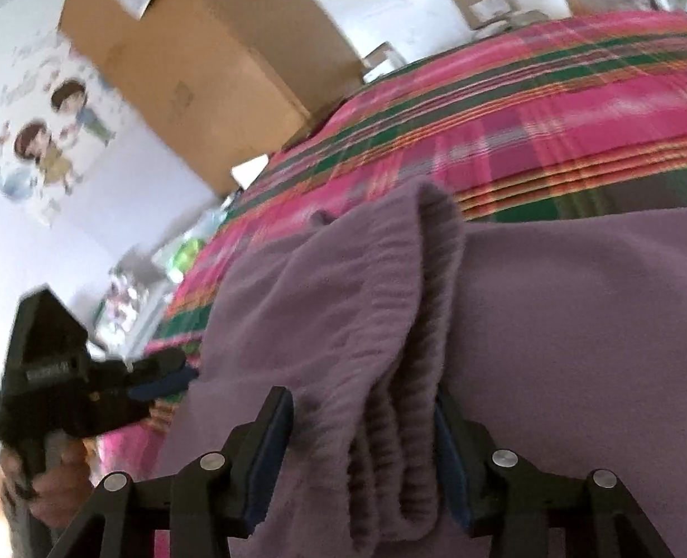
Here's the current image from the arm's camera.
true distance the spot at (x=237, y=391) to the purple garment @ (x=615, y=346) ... 0.161 m
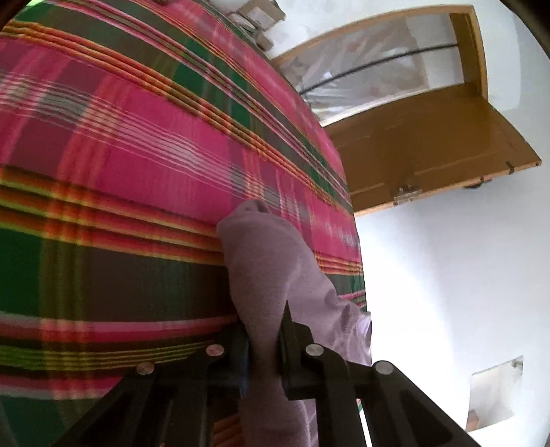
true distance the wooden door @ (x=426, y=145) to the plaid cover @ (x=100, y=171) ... 1.561 m
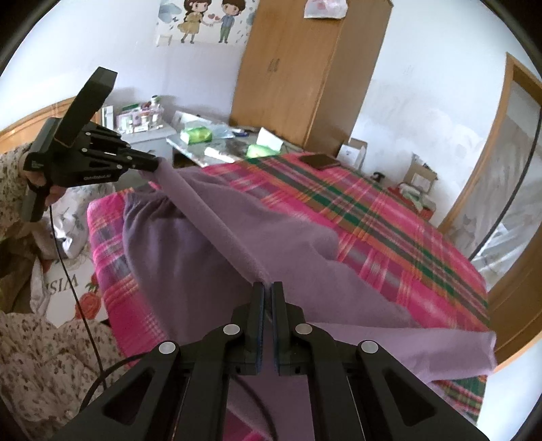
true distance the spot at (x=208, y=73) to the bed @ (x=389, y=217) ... 1.569 m
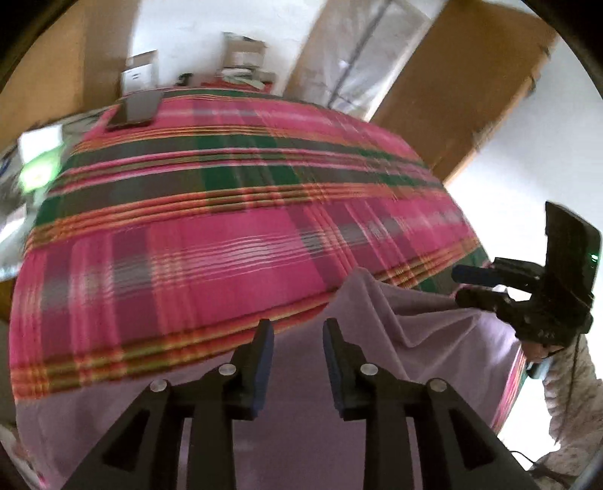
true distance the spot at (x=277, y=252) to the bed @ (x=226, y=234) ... 0.047 m
